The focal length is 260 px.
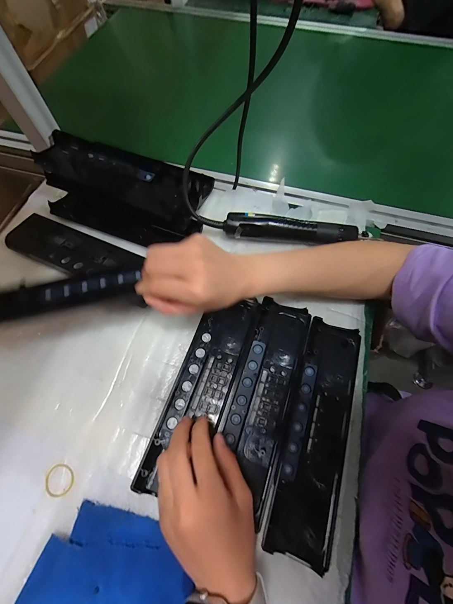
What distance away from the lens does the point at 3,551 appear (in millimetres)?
260

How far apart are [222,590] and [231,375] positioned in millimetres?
181

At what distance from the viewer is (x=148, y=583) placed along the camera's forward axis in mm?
246

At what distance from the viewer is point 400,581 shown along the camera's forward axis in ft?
0.688

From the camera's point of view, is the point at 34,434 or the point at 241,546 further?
the point at 34,434

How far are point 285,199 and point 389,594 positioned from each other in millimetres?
485

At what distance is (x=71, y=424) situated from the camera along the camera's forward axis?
0.308 meters

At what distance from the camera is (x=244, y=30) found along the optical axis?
0.717 m

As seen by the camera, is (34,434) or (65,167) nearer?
(34,434)

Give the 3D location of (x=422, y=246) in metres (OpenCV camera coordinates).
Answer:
(0.232, -0.065, 0.311)

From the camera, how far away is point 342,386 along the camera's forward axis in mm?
320

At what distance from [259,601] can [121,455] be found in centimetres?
18.1

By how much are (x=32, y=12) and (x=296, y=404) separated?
55.53 inches

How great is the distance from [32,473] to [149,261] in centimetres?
26.4

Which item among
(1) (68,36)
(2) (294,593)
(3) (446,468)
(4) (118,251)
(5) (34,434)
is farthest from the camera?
(1) (68,36)

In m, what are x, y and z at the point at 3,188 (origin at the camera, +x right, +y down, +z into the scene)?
(-0.737, -0.375, 0.871)

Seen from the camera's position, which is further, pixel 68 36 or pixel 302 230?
pixel 68 36

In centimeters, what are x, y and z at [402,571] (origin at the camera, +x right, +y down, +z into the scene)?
(14.2, 21.7, 21.2)

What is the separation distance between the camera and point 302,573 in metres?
0.251

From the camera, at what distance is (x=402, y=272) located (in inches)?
12.24

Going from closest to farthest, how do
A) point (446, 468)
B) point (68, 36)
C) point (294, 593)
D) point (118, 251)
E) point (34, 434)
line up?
1. point (446, 468)
2. point (294, 593)
3. point (34, 434)
4. point (118, 251)
5. point (68, 36)

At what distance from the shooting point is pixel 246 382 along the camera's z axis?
0.324 meters

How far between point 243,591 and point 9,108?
64.1 cm
